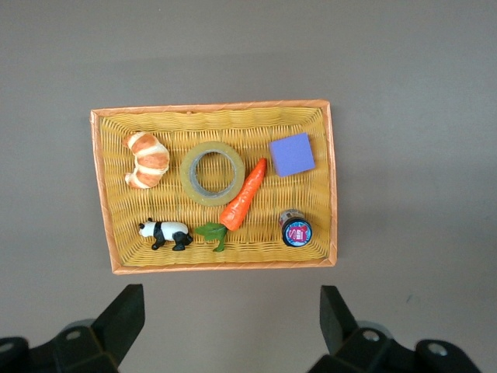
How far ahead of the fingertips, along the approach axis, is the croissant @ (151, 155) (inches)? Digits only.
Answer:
13.9
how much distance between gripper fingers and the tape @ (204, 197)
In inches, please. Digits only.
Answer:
14.4
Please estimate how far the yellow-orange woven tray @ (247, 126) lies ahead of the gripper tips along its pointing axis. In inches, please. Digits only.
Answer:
15.5
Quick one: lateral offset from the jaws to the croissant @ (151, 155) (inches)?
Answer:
6.3 left
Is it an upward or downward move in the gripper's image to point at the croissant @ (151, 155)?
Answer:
up
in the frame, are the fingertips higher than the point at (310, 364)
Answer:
yes
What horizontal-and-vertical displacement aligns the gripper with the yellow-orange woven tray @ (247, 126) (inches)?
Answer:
0.1 right, then 5.6 up
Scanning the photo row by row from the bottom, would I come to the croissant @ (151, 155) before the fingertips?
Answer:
no
